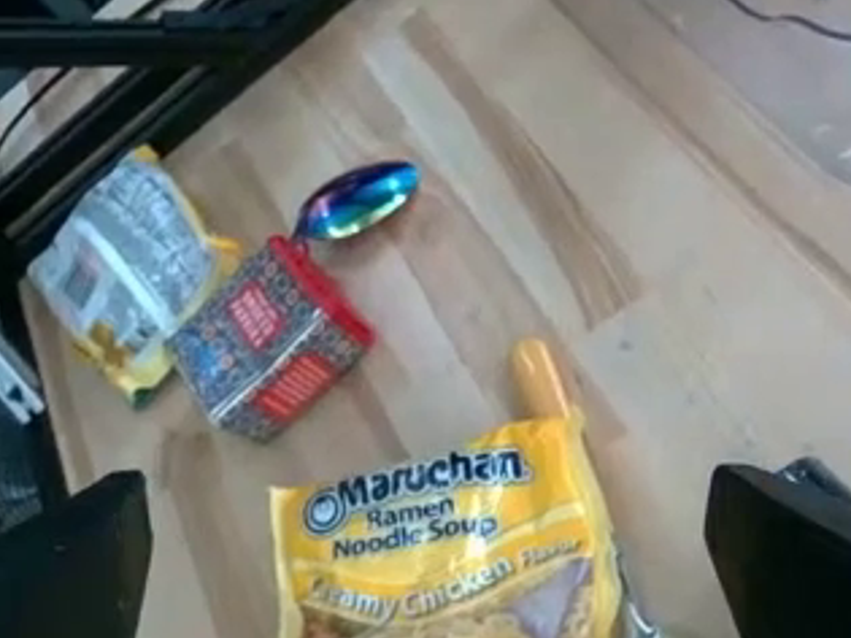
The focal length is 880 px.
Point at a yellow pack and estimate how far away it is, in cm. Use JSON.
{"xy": [447, 579], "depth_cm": 33.2}
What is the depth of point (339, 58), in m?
0.528
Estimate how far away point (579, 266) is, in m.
0.398
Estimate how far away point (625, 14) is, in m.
0.438
